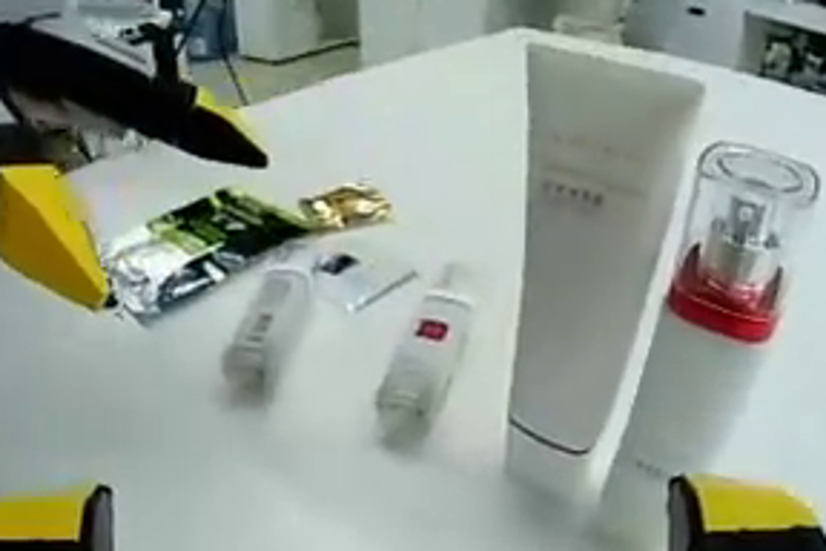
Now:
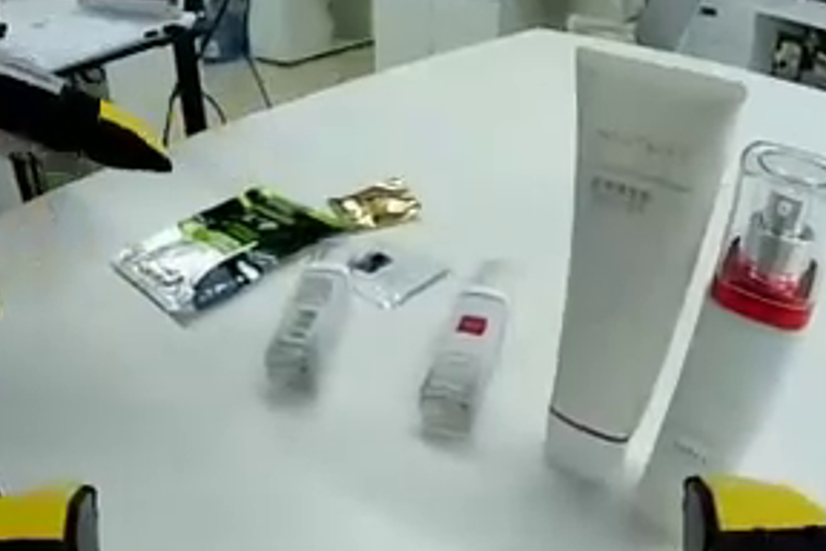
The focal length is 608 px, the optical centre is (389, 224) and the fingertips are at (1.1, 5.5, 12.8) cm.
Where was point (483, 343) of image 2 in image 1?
[443, 349]
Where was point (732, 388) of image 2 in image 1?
[692, 402]
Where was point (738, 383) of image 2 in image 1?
[698, 396]
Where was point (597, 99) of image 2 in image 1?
[550, 99]
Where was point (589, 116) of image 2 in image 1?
[541, 117]
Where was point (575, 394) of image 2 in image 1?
[532, 404]
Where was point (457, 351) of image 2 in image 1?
[414, 357]
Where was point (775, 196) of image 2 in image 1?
[736, 201]
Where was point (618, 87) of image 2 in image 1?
[569, 88]
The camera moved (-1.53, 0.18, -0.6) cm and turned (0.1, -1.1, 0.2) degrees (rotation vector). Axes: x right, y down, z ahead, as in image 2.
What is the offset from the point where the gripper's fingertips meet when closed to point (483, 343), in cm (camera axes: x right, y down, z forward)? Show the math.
Match in image 1: (443, 349)
Lens distortion: small
Without the rotation = (443, 349) rotated by (-0.1, 1.1, -0.2) degrees = (455, 350)
Parallax in x = 455 - 483 = -28 px
Pixels from centre = 455 - 389 = 66 px
Depth = (focal length × move right - pixels from centre × move ahead) / parallax = (608 × (-1.53) - 66 × (-0.6)) / (-28) = (-930.24 - (-39.6)) / (-28) = -890.64 / (-28) = 31.8 cm
Right of the camera ≈ 5.0 cm
Down from the camera ≈ 6.4 cm
From the fingertips = (right, down, depth) - fingertips = (5.0, 6.4, 31.8) - (1.1, 5.5, 12.8) = (3.9, 0.9, 19.0) cm
Between the fingers? no
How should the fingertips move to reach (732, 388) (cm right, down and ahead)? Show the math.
Match in image 1: (692, 402)
Lens distortion: too large to triangulate
Depth ≈ 18.3 cm
Right of the camera ≈ 12.0 cm
Down from the camera ≈ 5.8 cm
From the fingertips = (right, down, depth) - fingertips = (12.0, 5.8, 18.3) - (1.1, 5.5, 12.8) = (10.9, 0.3, 5.5) cm
Between the fingers? no
